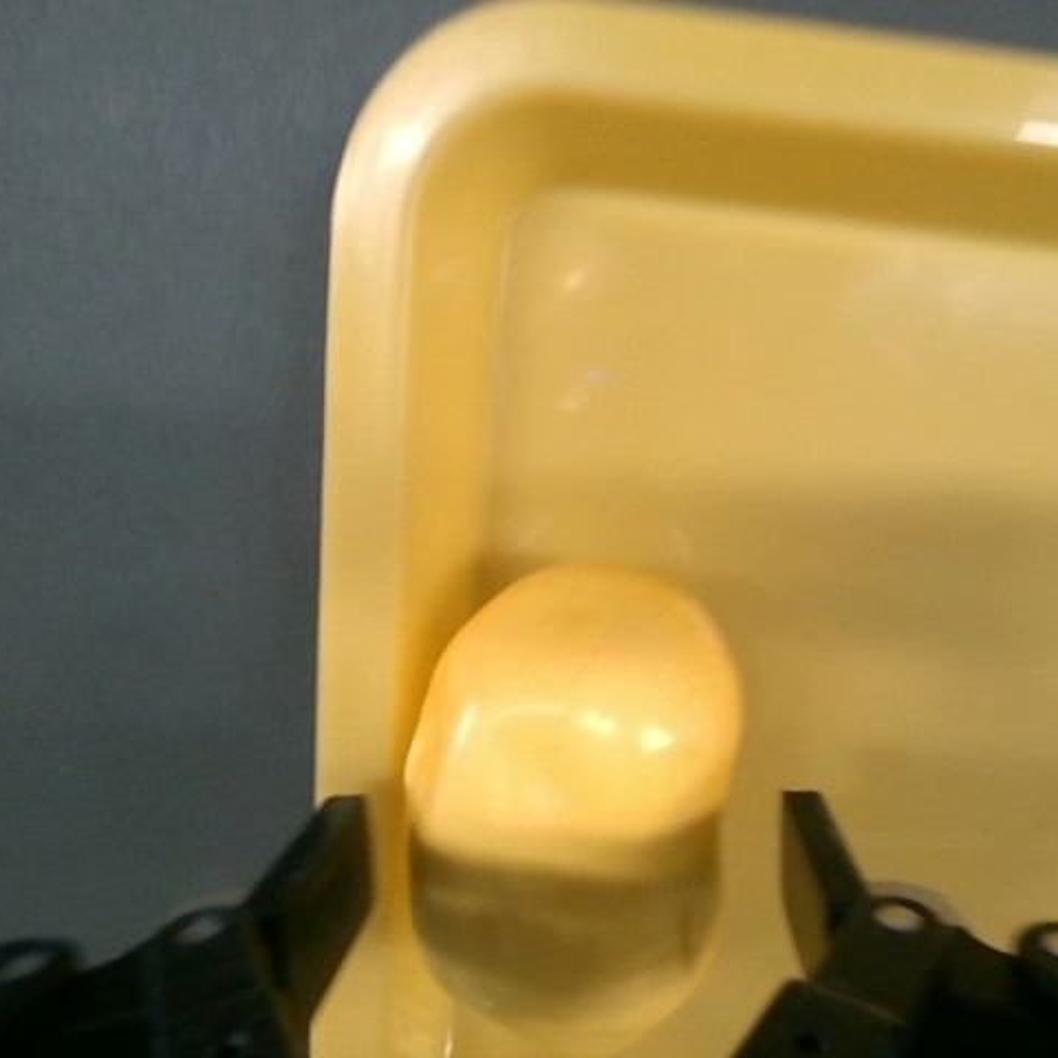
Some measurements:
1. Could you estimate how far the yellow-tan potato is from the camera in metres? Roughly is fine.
0.14 metres.
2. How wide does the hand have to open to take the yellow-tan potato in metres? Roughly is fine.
0.06 metres.
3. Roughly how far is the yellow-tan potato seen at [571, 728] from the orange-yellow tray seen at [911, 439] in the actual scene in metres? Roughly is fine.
0.09 metres.
